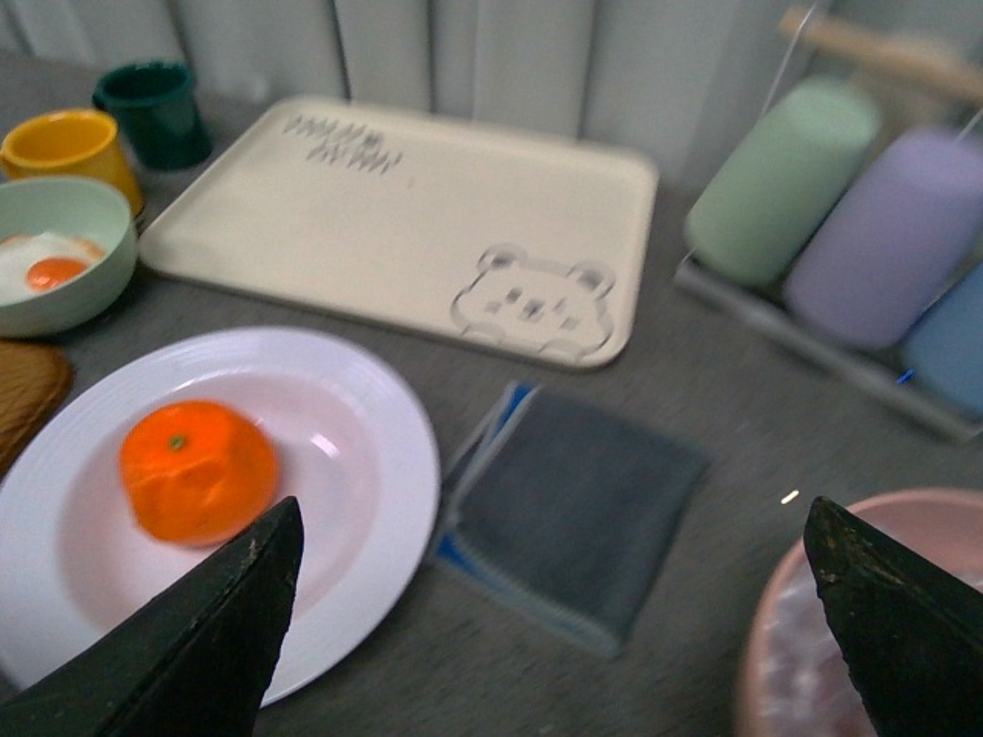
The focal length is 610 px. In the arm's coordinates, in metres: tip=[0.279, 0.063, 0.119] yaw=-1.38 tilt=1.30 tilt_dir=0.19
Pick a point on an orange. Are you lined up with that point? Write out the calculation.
Orange: at (200, 469)
Going straight down, the gripper lands: below the picture
Gap right in the picture ≈ -0.144 m
Gap up in the picture ≈ 0.116 m
Picture right, in the arm's axes = (cos(yaw), sin(yaw)) = (cos(-1.38), sin(-1.38)) = (0.190, -0.982)
Picture up, in the arm's axes = (-sin(yaw), cos(yaw)) = (0.982, 0.190)
Move = gap right * picture right + gap up * picture up = -0.144 * (0.190, -0.982) + 0.116 * (0.982, 0.190) = (0.087, 0.163) m
Target = tip + move = (0.279, 0.063) + (0.087, 0.163) = (0.366, 0.226) m
Length of the move = sqrt(0.087^2 + 0.163^2) = 0.185 m
Lined up (within 0.02 m)? 0.185 >= 0.02, so no
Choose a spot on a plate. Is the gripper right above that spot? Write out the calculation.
Plate: at (349, 429)
Going straight down, the gripper lands: below the picture
Gap right in the picture ≈ -0.087 m
Gap up in the picture ≈ 0.176 m
Picture right, in the arm's axes = (cos(yaw), sin(yaw)) = (cos(-1.38), sin(-1.38)) = (0.190, -0.982)
Picture up, in the arm's axes = (-sin(yaw), cos(yaw)) = (0.982, 0.190)
Move = gap right * picture right + gap up * picture up = -0.087 * (0.190, -0.982) + 0.176 * (0.982, 0.190) = (0.156, 0.119) m
Target = tip + move = (0.279, 0.063) + (0.156, 0.119) = (0.435, 0.182) m
Length of the move = sqrt(0.156^2 + 0.119^2) = 0.196 m
Lined up (within 0.02 m)? 0.196 >= 0.02, so no
